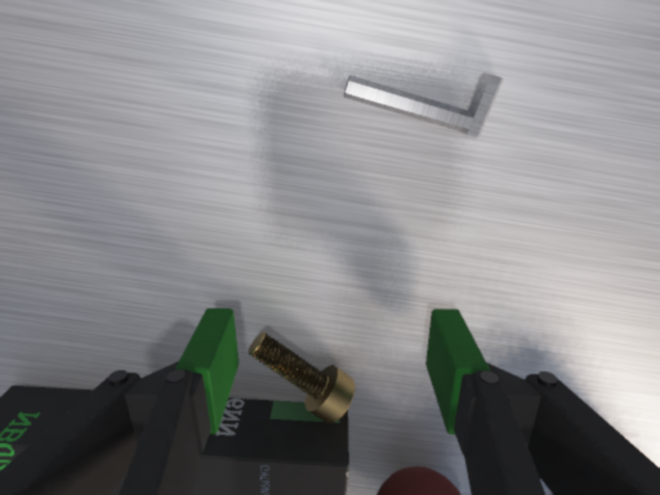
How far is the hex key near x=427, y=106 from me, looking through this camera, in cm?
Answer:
11.8 centimetres.
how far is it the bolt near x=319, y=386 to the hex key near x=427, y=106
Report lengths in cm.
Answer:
10.2 centimetres.
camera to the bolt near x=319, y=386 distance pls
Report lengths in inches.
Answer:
6.0 inches.
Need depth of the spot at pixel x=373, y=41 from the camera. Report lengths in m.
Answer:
0.117 metres.
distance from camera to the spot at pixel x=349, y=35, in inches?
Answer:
4.6 inches.
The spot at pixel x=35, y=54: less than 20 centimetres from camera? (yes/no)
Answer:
Yes.
